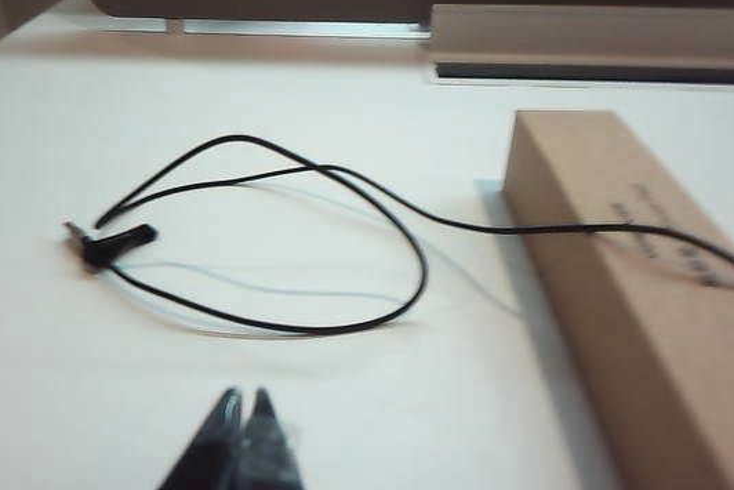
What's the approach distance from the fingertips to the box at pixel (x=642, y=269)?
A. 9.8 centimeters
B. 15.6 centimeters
B. 15.6 centimeters
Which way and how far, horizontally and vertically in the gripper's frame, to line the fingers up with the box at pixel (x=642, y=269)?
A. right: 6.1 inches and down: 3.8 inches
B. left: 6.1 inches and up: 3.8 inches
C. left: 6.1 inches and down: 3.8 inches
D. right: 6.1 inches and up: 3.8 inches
A. right: 6.1 inches and down: 3.8 inches
